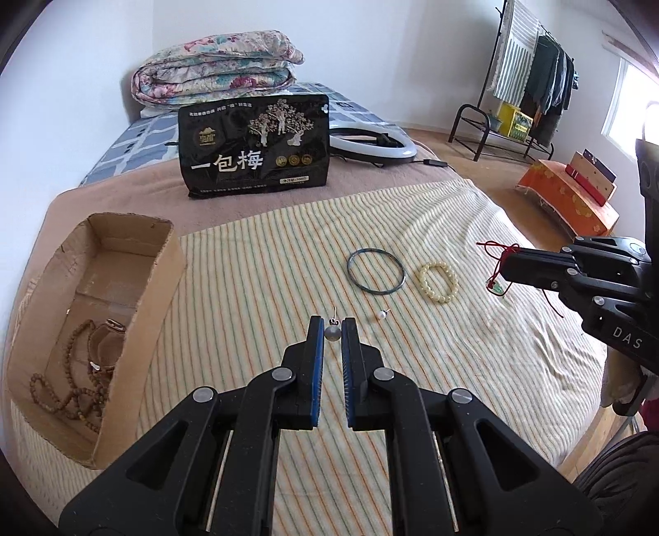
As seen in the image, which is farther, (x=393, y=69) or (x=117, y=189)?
(x=393, y=69)

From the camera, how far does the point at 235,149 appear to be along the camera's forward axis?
33.6cm

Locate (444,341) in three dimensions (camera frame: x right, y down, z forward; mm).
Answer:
(122, 86, 244)

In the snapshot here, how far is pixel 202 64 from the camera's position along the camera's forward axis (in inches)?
27.28

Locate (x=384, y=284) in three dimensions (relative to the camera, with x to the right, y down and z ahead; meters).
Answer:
(0.061, 0.027, 0.284)

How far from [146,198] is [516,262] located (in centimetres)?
50.3

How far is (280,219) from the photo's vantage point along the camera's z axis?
33.7cm

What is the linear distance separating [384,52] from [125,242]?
1830mm

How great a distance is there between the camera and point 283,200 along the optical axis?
37.5cm

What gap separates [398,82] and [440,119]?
22.03 inches

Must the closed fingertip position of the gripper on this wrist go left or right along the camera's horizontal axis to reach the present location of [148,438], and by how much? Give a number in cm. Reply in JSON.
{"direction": "left", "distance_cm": 5.0}

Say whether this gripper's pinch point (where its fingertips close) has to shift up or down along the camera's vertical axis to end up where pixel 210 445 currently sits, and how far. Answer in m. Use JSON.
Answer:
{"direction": "down", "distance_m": 0.017}

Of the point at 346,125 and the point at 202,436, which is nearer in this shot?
the point at 202,436

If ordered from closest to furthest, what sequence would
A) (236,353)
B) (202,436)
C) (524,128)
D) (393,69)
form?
(202,436), (236,353), (393,69), (524,128)

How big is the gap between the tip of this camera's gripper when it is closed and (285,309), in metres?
0.128

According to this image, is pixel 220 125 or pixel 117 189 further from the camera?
pixel 117 189

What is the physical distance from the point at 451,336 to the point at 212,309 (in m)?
0.256

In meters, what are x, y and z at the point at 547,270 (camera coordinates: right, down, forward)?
(0.126, 0.006, 0.107)

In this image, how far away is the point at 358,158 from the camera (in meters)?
0.473

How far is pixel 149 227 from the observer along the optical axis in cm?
23.4

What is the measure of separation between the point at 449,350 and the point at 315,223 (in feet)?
0.756

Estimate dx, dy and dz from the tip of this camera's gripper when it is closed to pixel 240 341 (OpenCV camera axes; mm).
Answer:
(-83, 40, 88)

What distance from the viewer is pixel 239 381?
0.633 ft

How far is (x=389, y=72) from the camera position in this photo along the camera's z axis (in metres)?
1.394

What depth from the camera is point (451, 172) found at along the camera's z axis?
1.799ft

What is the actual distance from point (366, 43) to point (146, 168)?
1.583 meters

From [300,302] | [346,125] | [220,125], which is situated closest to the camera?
[300,302]
